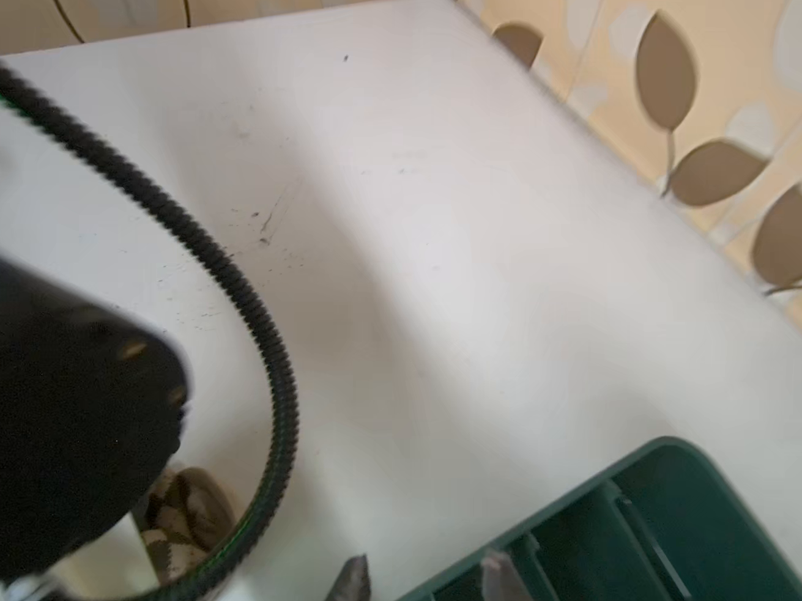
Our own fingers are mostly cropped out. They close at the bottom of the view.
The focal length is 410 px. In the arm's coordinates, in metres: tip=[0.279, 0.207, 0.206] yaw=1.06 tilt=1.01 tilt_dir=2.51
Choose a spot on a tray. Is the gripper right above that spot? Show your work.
Tray: pixel (669, 452)
Spot straight below the gripper: (364, 598)
Offset right in the picture ≈ 0.176 m
Offset up in the picture ≈ 0.071 m
Picture right, in the arm's axes = (cos(yaw), sin(yaw)) = (cos(1.06), sin(1.06)) = (0.489, 0.872)
Picture up, in the arm's axes = (-sin(yaw), cos(yaw)) = (-0.872, 0.489)
Move = offset right × picture right + offset up × picture up = 0.176 × (0.489, 0.872) + 0.071 × (-0.872, 0.489) = (0.024, 0.188) m
New position = tip + move = (0.279, 0.207) + (0.024, 0.188) = (0.303, 0.395) m
Length of the move = √(0.024² + 0.188²) = 0.190 m
Lined up (within 0.02 m)? 0.190 ≥ 0.02, so no
